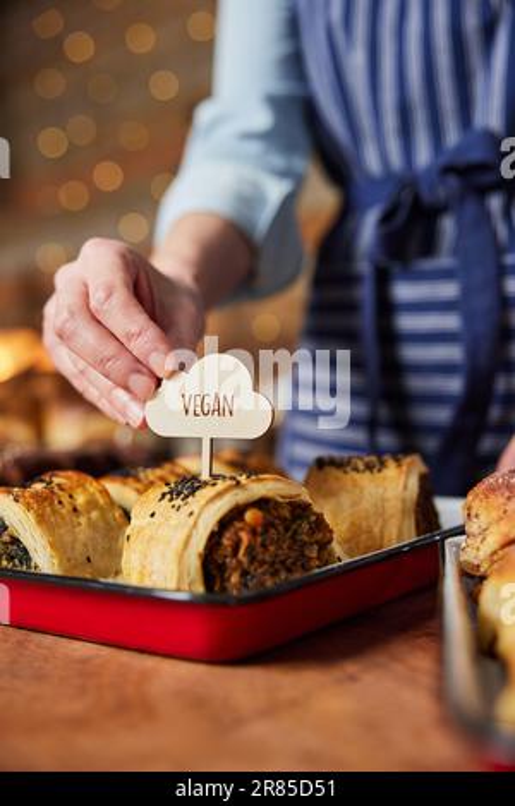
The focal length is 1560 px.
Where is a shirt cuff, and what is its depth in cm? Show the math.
Location: (246, 213)
Edge pixels: (182, 170), (301, 266)
Size in pixels = sqrt((301 - 182)^2 + (266 - 170)^2) = 153 px
True size: about 11.1 cm
Distance from the camera = focal length * true size / size in pixels = 1560 * 11.1 / 153 = 113.2 cm
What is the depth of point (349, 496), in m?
0.886
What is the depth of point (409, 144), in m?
1.116
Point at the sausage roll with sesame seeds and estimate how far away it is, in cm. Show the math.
Location: (225, 535)
Edge pixels: (126, 542), (328, 529)
Size in pixels = sqrt((328 - 126)^2 + (542 - 529)^2) = 202 px
True size: about 10.1 cm
Distance from the camera = focal length * true size / size in pixels = 1560 * 10.1 / 202 = 78.0 cm
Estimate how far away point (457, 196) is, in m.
1.065
